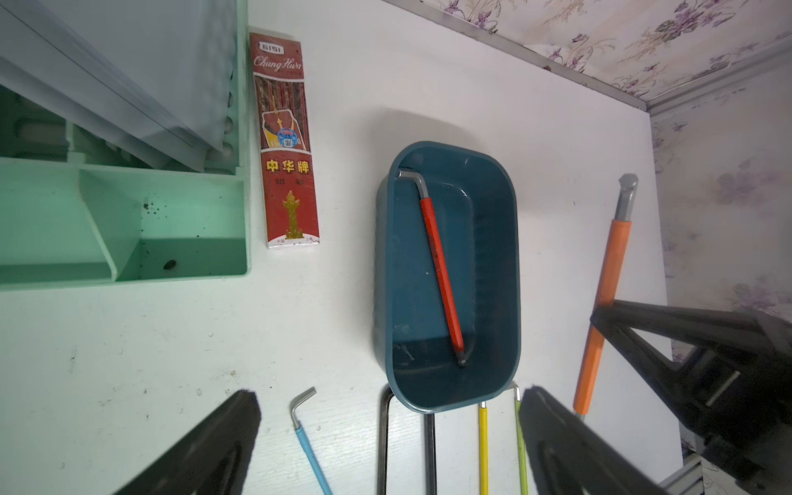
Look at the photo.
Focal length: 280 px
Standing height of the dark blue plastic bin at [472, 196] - 65 mm
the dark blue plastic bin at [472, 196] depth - 366 mm
